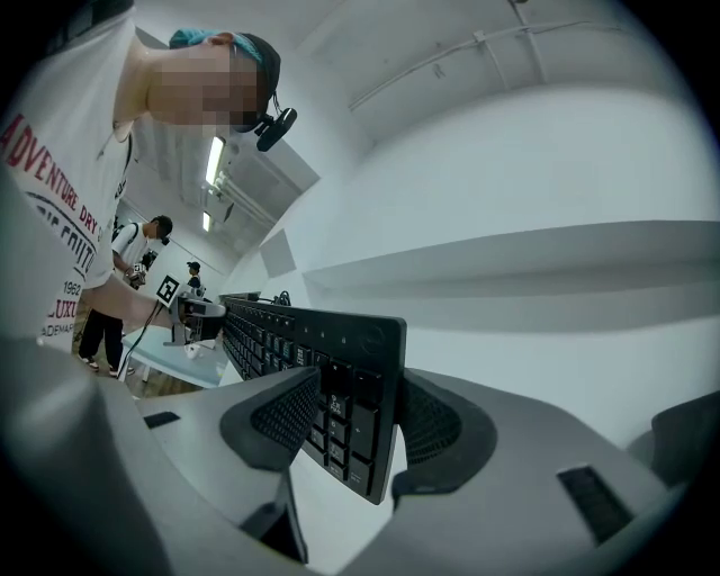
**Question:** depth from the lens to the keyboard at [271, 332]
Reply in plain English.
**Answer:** The depth of the keyboard at [271, 332] is 5.7 in.

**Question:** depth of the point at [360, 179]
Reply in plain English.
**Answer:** The depth of the point at [360, 179] is 40.2 in.

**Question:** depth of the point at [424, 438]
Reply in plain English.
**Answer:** The depth of the point at [424, 438] is 2.7 in.

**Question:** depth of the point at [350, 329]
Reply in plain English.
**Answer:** The depth of the point at [350, 329] is 4.1 in.

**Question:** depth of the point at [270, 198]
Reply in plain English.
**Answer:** The depth of the point at [270, 198] is 102.2 in.

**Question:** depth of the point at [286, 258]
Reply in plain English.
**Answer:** The depth of the point at [286, 258] is 31.3 in.

